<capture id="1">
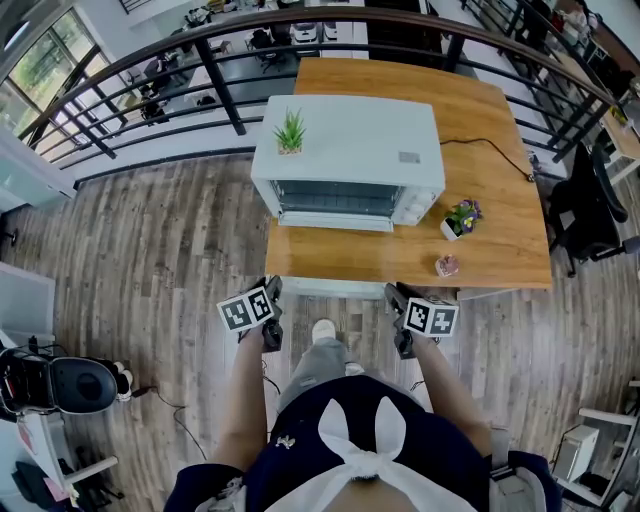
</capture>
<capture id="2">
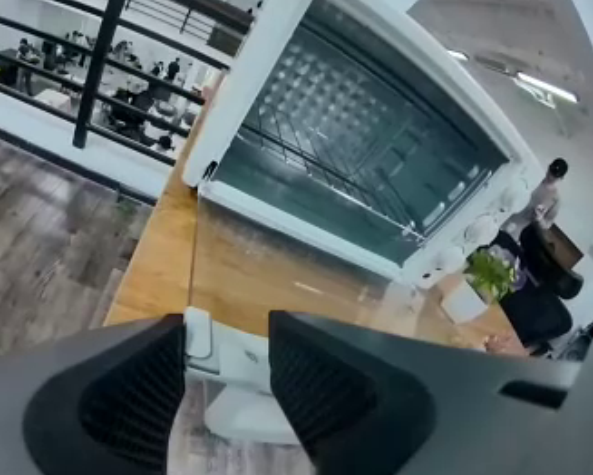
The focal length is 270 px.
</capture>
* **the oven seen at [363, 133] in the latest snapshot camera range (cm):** 51.7
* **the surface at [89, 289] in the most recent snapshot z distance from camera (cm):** 78.3
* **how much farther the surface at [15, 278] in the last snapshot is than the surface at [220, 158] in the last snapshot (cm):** 34.9
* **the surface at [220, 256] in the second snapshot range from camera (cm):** 26.3
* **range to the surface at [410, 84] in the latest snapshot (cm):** 28.7
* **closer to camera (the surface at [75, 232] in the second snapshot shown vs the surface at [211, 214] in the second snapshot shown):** surface at [211, 214] in the second snapshot shown
